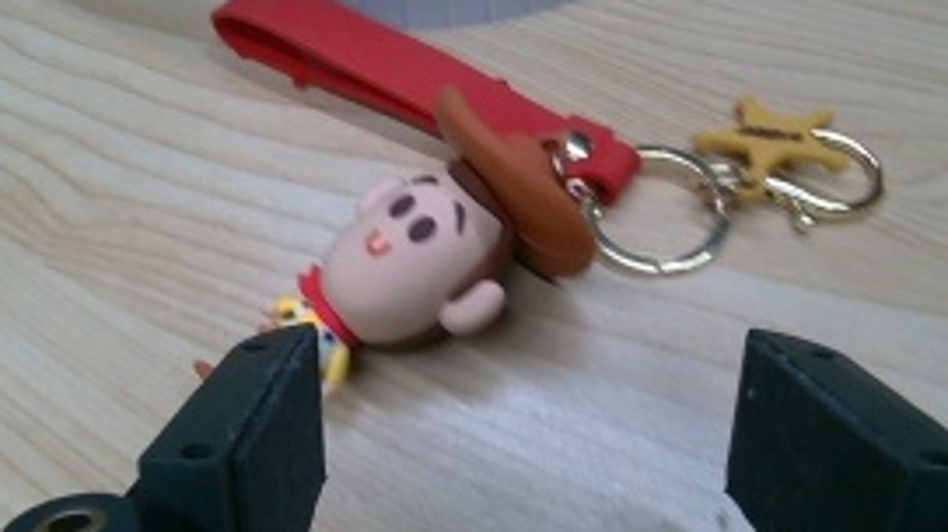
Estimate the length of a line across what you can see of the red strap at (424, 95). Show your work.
Real size ~ 1.8 cm
Endpoints: (410, 125), (445, 52)
Apparent size = sqrt((445 - 410)**2 + (125 - 52)**2) = 81 px
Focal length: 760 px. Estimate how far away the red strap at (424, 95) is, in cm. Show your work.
Distance from the camera = focal length * real size / apparent size = 760 * 1.8 / 81 = 16.9 cm
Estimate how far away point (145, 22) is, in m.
0.20
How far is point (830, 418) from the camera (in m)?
0.08
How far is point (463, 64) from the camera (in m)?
0.17
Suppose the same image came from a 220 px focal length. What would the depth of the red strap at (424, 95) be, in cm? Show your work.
Distance from the camera = focal length * real size / apparent size = 220 * 1.8 / 81 = 4.9 cm
